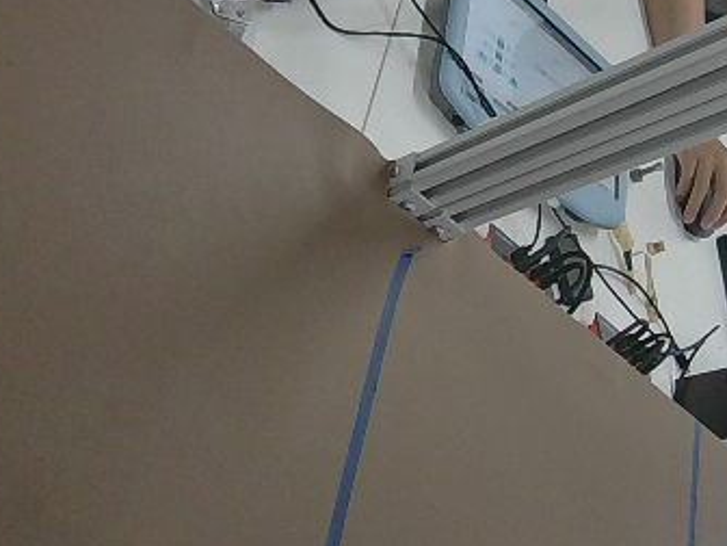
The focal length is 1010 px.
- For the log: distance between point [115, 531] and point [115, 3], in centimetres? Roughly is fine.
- 29 centimetres
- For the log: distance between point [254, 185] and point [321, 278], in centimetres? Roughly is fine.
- 7 centimetres
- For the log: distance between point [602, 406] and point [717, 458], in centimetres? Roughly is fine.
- 19 centimetres
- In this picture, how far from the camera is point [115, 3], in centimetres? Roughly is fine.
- 59 centimetres
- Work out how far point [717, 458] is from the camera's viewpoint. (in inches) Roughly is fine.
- 37 inches
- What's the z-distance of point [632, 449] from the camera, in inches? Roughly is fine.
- 33 inches
